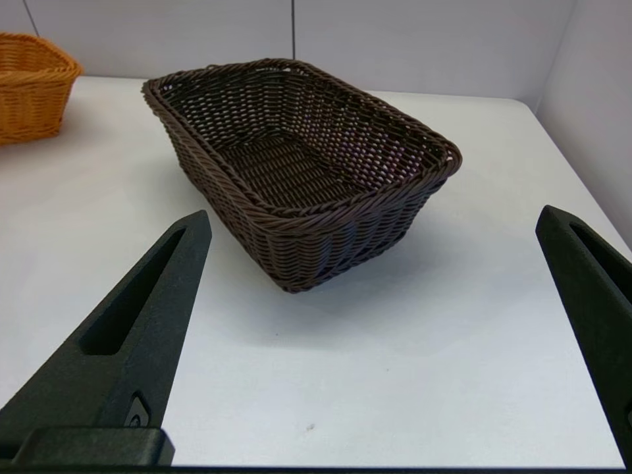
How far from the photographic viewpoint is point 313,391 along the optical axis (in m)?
0.279

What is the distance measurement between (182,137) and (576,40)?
0.559 m

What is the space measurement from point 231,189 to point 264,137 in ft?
0.807

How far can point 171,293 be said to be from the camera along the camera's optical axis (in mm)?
97

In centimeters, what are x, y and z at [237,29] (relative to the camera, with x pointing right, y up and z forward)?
(-11.9, 31.6, 65.1)

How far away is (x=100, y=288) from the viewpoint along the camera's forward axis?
0.352 meters

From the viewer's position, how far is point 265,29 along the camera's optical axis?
64.8 centimetres

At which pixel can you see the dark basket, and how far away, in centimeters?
(299, 164), 48.9 centimeters

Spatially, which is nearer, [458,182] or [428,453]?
[428,453]

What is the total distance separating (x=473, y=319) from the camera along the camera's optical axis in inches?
12.85

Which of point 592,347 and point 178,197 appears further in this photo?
point 178,197

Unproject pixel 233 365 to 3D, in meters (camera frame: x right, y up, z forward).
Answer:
(-0.057, -0.089, 0.295)

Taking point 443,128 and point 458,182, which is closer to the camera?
point 458,182

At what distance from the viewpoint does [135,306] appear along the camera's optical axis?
0.093 m

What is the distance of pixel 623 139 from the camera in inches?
18.50

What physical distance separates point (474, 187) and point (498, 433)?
0.294 metres

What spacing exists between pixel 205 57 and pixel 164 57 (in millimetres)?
66

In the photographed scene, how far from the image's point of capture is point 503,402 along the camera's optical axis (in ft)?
0.891
